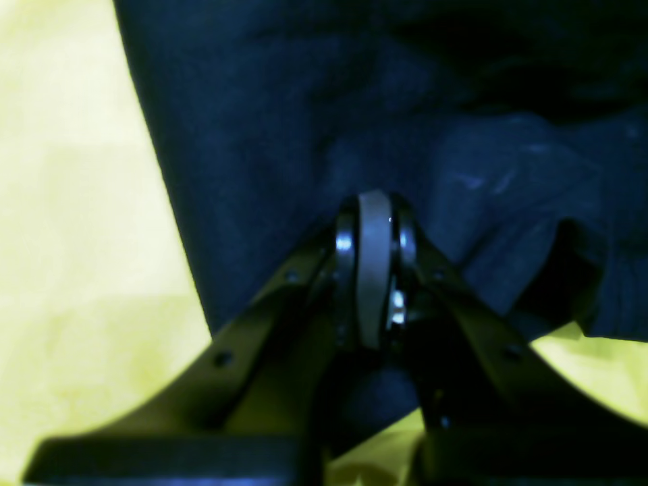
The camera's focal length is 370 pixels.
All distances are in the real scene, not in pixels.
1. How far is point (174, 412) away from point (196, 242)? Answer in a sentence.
The real-world distance between point (174, 412) and point (196, 242) is approximately 0.075m.
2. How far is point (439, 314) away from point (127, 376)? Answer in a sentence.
The real-world distance between point (439, 314) and point (127, 376) is approximately 0.103m.
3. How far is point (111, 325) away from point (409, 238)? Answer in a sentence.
The real-world distance between point (111, 325) and point (409, 238) is approximately 0.100m.
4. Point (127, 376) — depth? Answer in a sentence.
From the look of it, point (127, 376) is 0.125m from the camera.
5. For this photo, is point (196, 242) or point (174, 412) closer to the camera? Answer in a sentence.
Comparing how far point (196, 242) and point (174, 412) are from the camera, the nearer is point (174, 412).
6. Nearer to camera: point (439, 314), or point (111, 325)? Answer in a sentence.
Of point (111, 325) and point (439, 314), the one nearer the lens is point (439, 314).
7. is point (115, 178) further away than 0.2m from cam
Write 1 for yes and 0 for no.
0
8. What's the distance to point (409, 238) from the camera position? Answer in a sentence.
The camera sees point (409, 238) at a depth of 0.095m.
